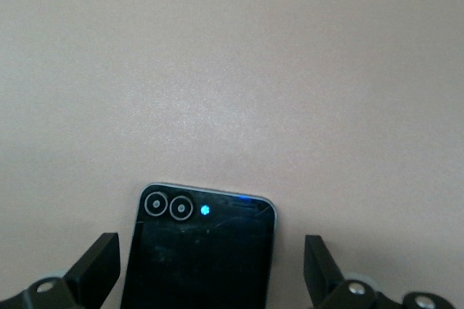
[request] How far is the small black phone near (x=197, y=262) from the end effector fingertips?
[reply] 14 millimeters, roughly.
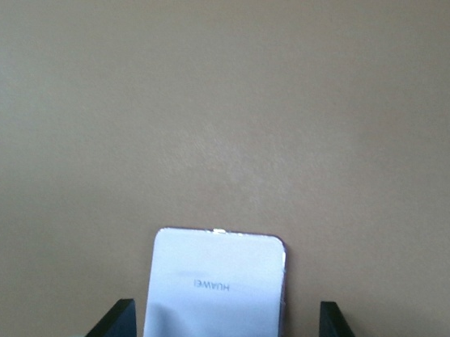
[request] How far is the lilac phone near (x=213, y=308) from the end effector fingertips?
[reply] 14 millimeters, roughly.
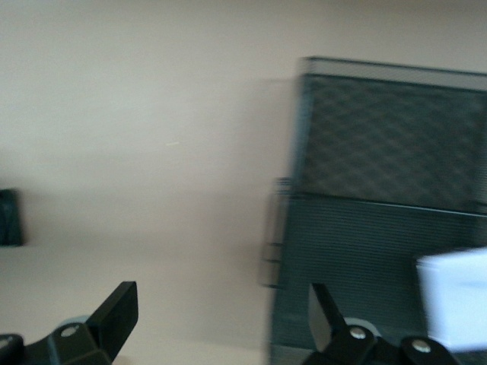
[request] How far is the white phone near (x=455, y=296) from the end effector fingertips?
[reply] 211 millimeters, roughly.
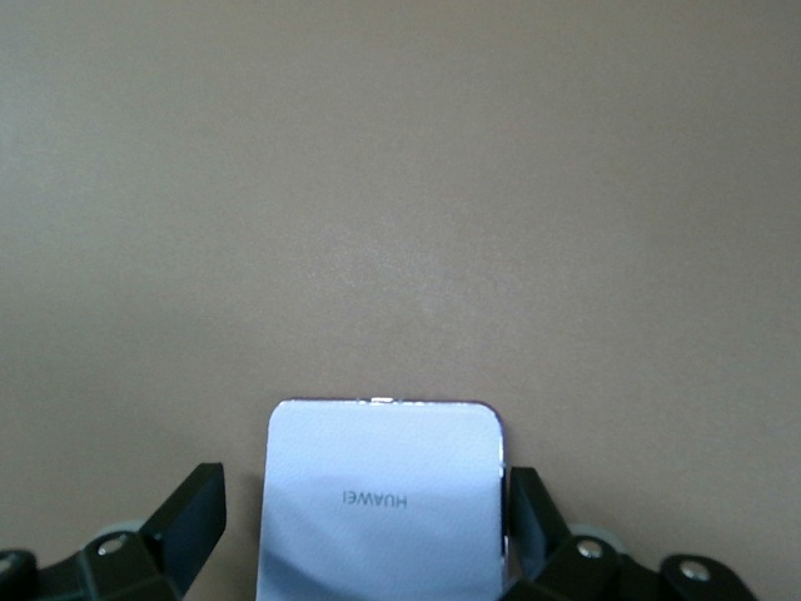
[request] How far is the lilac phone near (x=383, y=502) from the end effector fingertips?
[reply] 15 millimeters, roughly.
